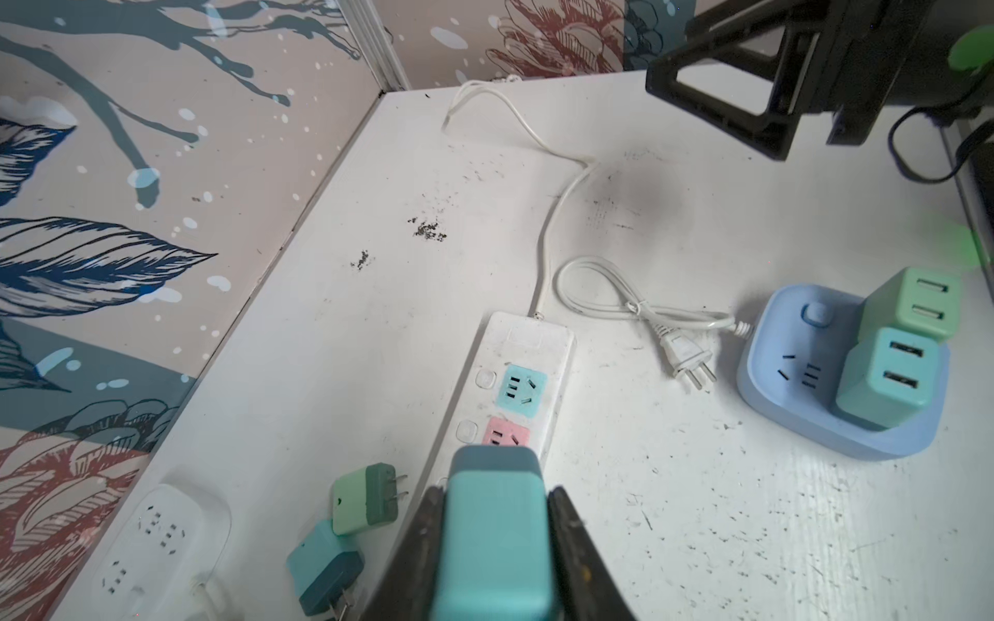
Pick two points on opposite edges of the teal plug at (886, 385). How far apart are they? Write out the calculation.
True span: about 5.2 cm
Opposite edges: (876, 426), (901, 330)
Apparent span = sqrt((901 - 876)^2 + (426 - 330)^2) = 99 px
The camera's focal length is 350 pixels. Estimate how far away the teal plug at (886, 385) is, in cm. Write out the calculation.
Depth = focal length * true span / apparent span = 350 * 5.2 / 99 = 18.4 cm
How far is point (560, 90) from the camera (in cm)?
50.0
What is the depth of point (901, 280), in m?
0.206
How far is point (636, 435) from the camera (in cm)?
27.0
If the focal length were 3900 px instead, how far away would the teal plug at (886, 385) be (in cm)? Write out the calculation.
Depth = focal length * true span / apparent span = 3900 * 5.2 / 99 = 204.8 cm
